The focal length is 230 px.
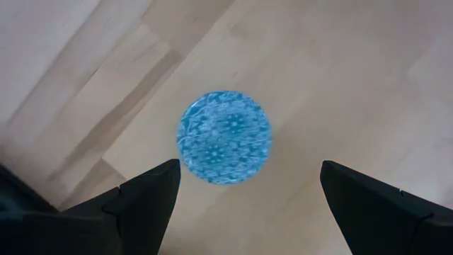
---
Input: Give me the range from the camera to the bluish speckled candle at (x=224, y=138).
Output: 147 millimetres.
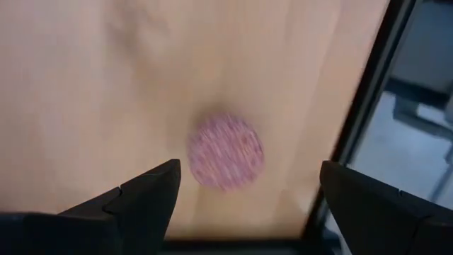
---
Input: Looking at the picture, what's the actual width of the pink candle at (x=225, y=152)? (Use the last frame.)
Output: 62 millimetres.
